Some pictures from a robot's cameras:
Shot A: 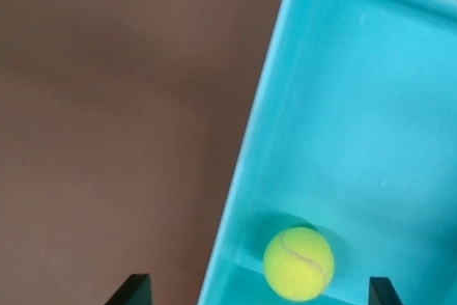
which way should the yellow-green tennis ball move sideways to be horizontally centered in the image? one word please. left
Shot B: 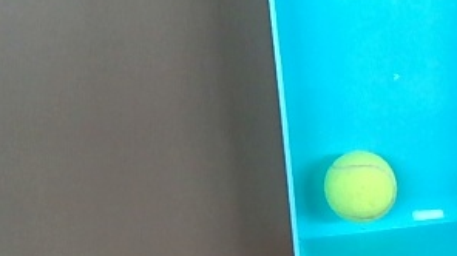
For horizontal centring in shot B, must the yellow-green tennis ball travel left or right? left
